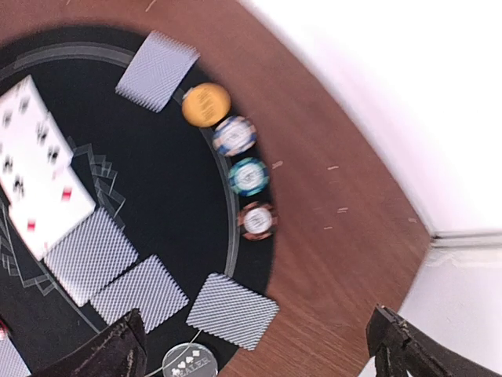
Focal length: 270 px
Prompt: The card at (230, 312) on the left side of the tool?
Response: yes

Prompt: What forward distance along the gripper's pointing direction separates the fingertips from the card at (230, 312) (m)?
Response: 0.128 meters

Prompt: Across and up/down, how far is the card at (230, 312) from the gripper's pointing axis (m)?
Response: 0.028 meters left; 0.146 meters down

